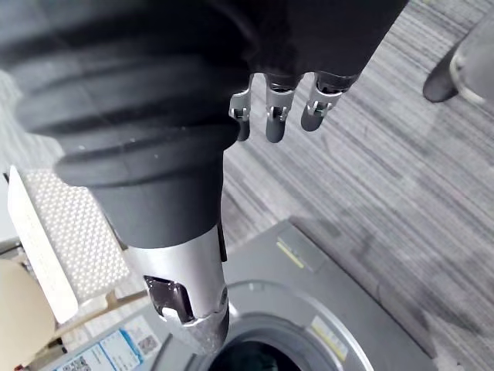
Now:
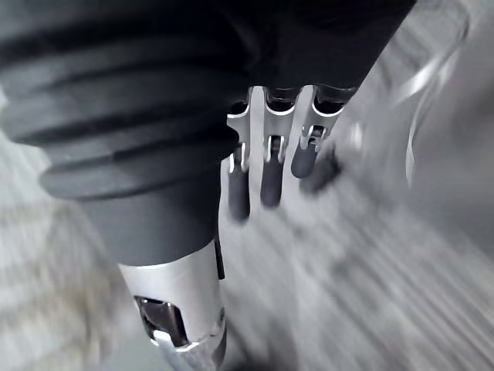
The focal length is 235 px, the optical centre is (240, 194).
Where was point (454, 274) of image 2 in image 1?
out of view
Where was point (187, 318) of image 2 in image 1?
on the gripper
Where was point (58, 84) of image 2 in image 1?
on the gripper
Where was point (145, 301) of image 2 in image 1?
on the gripper
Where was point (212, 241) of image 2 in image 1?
on the gripper
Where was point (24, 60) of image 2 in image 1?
on the gripper
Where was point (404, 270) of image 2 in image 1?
out of view
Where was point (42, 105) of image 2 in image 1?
on the gripper
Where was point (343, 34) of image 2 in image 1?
on the gripper
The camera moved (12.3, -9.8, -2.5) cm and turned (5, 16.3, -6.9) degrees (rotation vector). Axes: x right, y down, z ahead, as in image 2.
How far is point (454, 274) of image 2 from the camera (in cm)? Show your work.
Same point in image 1: out of view, so can't triangulate
Depth ~ 49.2 cm
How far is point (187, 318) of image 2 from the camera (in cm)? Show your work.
Same point in image 1: it moves with the camera, so can't triangulate
Depth ~ 6.5 cm
